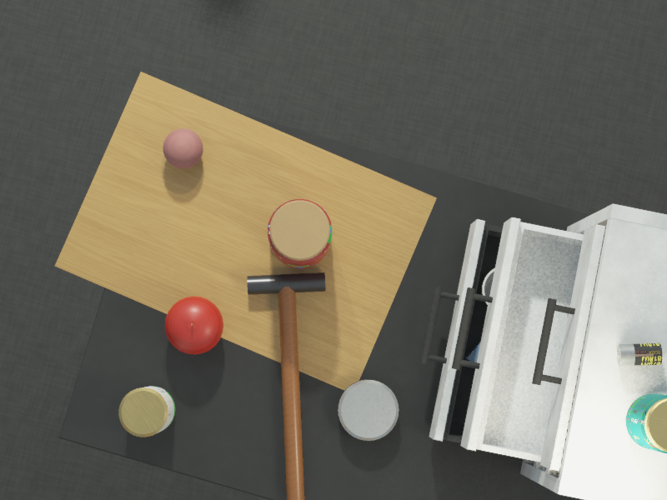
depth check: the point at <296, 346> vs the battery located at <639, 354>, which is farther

the point at <296, 346>

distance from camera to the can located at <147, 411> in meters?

2.06 m

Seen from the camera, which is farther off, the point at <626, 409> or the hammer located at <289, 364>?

the hammer located at <289, 364>

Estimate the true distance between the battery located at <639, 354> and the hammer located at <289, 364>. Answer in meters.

0.54 m

